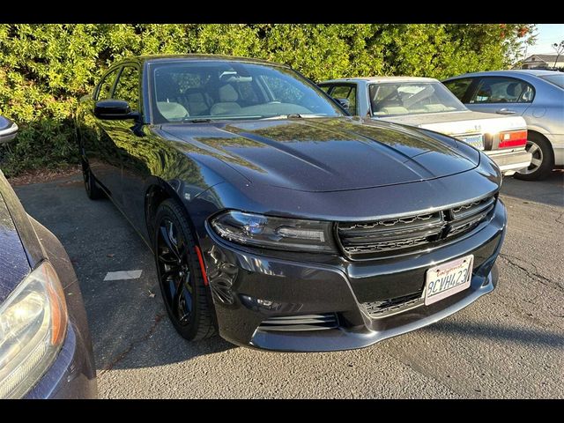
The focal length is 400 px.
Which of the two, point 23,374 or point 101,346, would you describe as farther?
point 101,346

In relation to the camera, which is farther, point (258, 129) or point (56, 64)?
point (56, 64)

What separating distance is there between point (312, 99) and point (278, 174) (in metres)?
1.69

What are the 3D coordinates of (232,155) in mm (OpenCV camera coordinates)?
(-247, -277, 1979)

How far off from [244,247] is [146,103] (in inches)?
62.6

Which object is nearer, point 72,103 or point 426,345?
point 426,345

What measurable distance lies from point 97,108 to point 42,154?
4.05m

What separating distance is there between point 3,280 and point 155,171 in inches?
47.8

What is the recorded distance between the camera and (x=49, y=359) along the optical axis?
1.10 meters

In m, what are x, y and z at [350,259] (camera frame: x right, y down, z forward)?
(0.28, 0.20, 1.65)

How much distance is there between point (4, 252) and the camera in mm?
1179

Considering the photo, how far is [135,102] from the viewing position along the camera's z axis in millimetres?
2967

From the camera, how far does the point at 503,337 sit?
2.23 meters

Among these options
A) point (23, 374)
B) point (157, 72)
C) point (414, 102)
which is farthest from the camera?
point (414, 102)

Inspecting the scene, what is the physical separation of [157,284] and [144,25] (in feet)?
16.0

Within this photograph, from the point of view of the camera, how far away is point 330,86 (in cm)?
540

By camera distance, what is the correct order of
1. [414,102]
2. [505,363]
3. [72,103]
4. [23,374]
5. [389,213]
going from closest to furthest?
[23,374] → [389,213] → [505,363] → [414,102] → [72,103]

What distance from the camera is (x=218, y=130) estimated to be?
2.43 meters

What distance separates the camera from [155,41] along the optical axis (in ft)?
20.2

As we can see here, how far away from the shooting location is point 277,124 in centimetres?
261

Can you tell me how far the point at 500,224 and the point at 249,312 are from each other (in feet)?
4.87

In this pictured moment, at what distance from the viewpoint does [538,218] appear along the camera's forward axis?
13.5 ft

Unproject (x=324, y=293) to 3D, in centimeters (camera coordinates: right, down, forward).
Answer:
(17, 33, 162)
